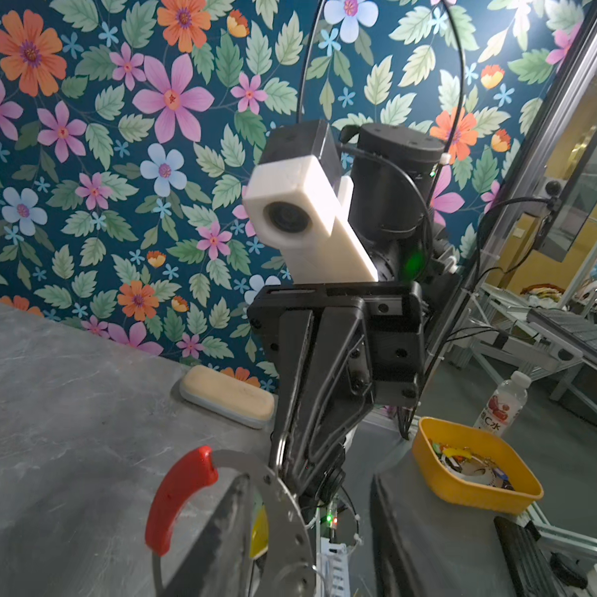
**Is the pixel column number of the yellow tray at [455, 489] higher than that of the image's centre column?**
Yes.

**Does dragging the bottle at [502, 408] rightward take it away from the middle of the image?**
Yes.

